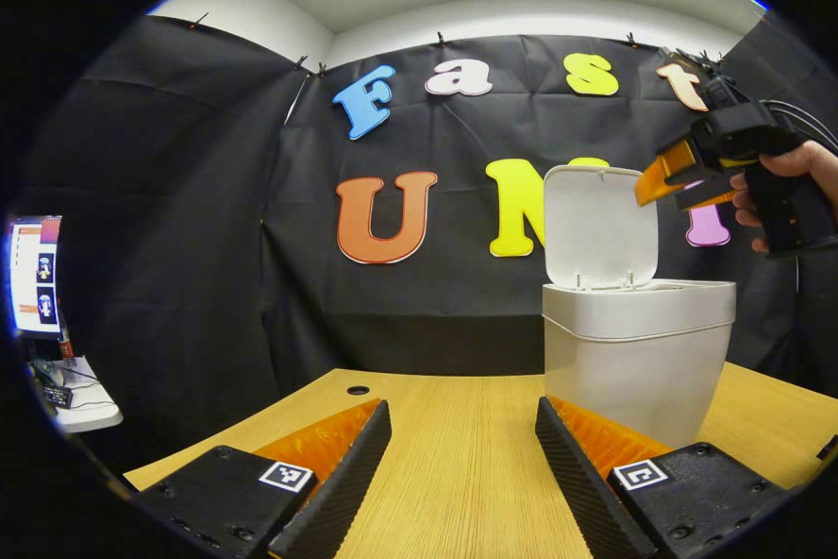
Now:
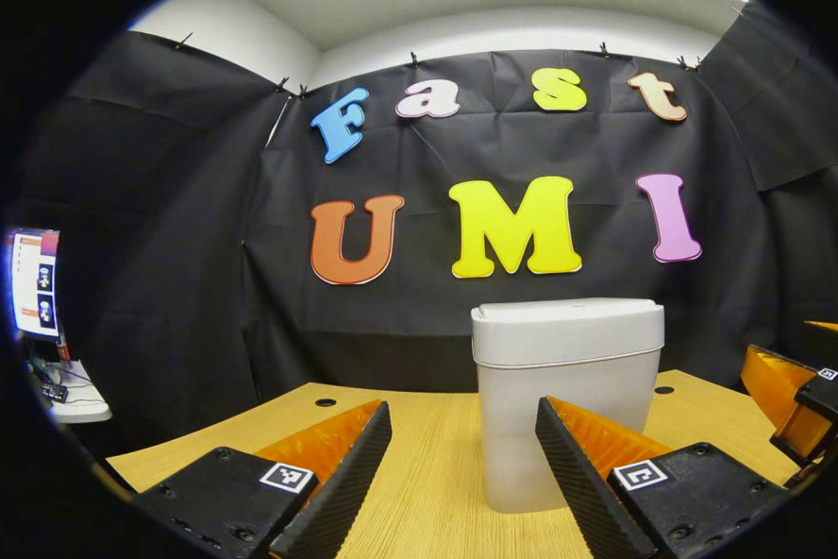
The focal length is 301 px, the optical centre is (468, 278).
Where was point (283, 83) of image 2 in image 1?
[301, 61]
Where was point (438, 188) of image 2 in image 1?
[474, 165]
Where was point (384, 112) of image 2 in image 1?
[412, 89]
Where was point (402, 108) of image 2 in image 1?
[432, 85]
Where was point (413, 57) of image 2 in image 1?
[440, 37]
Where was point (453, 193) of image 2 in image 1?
[490, 170]
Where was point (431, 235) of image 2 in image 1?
[467, 212]
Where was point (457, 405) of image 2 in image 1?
[497, 388]
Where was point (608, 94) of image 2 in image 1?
[638, 82]
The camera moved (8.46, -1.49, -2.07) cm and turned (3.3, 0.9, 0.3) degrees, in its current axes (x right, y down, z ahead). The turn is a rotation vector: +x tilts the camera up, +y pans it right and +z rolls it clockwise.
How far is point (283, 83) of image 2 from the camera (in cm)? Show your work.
Same point in image 1: (301, 61)
Lens distortion: too large to triangulate
Depth by eye ≈ 81.1 cm
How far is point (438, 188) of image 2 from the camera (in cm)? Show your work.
Same point in image 1: (474, 165)
Lens distortion: too large to triangulate
Depth by eye ≈ 79.1 cm
